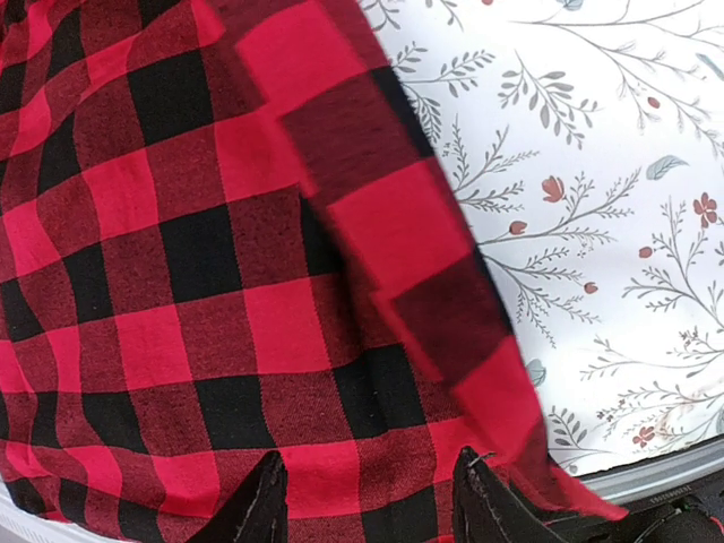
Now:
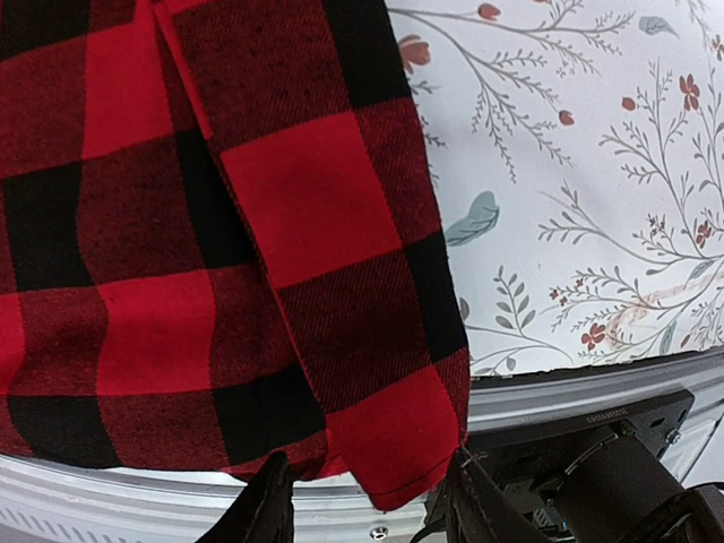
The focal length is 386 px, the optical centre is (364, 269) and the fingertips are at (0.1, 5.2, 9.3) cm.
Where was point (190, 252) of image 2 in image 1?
[344, 431]
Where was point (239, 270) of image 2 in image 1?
[375, 440]
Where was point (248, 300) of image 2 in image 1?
[381, 458]
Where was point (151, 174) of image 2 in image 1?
[319, 389]
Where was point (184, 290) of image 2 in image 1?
[339, 451]
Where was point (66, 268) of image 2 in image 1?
[255, 438]
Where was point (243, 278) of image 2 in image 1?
[378, 445]
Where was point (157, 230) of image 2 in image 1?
[323, 419]
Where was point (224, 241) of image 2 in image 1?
[365, 424]
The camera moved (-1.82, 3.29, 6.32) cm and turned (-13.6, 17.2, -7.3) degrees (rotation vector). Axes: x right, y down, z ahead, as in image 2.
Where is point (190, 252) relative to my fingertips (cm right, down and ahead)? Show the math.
Same point in image 1: (344, 431)
Lens distortion: too large to triangulate
Depth ≈ 10.3 cm
Right of the camera ≈ -5.0 cm
Down from the camera ≈ -0.5 cm
Offset = (right, down, depth) - fingertips = (-5.0, -0.5, 10.3) - (0.1, 5.2, 9.3) = (-5.1, -5.7, 1.0) cm
Would closing now pinch that exact spot? no
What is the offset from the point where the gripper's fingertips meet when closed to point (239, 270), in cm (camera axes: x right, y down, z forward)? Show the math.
Same point in image 1: (375, 440)
Lens distortion: too large to triangulate
Depth ≈ 10.8 cm
Right of the camera = (x - centre x) * depth / focal length = (239 - 364) * 10.8 / 386 = -3.5 cm
Down from the camera = (y - centre y) * depth / focal length = (270 - 269) * 10.8 / 386 = 0.0 cm
Offset = (right, down, depth) - fingertips = (-3.5, 0.0, 10.8) - (0.1, 5.2, 9.3) = (-3.6, -5.2, 1.5) cm
Would closing now pinch that exact spot? no
